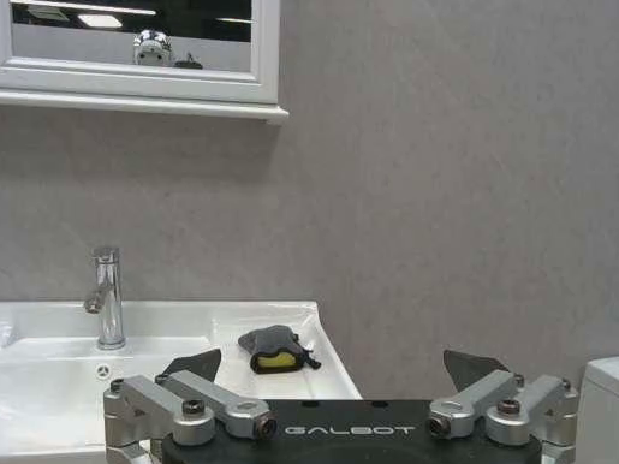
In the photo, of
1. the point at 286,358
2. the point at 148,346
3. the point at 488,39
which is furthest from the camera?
the point at 488,39

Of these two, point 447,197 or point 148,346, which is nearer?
point 148,346

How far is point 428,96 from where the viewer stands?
3.278 ft

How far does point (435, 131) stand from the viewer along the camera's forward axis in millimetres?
1011

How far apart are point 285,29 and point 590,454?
119.6cm

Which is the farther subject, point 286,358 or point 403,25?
point 403,25

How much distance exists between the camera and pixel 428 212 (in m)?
1.03

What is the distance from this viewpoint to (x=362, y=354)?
3.445 ft

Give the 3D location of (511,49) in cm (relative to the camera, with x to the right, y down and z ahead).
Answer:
(43.3, -39.0, 101.5)

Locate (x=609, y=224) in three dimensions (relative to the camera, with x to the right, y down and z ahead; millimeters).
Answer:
(714, -18, 1107)

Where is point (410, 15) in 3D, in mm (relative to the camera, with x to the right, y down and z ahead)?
(206, -443, 972)

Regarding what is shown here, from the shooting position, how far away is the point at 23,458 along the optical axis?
1.580 feet

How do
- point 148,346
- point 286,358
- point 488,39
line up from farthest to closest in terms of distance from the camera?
point 488,39 > point 148,346 > point 286,358

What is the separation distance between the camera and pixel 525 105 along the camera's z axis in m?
1.04

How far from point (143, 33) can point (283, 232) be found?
17.60 inches

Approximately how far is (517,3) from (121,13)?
792 mm

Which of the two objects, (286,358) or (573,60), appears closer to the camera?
(286,358)

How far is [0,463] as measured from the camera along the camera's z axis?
1.569ft

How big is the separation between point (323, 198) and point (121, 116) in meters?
0.43

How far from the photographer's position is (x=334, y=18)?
949mm

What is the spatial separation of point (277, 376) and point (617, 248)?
2.916ft

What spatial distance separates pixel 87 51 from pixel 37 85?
10.3 cm

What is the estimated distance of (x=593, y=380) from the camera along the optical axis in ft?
3.63
